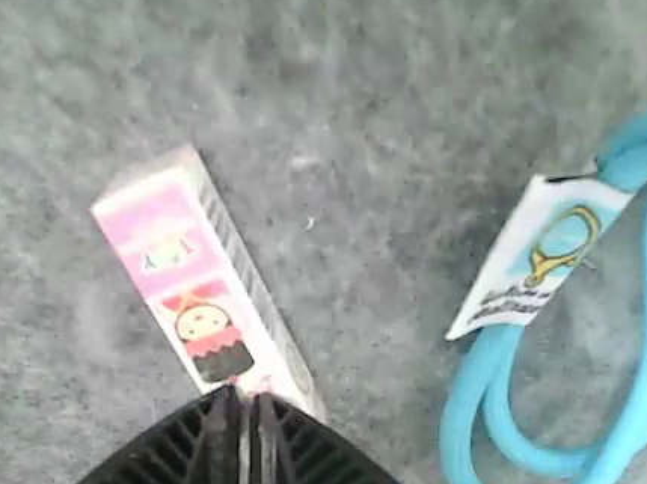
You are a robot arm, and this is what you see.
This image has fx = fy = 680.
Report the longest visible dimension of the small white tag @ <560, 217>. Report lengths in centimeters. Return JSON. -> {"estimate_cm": 3.6}
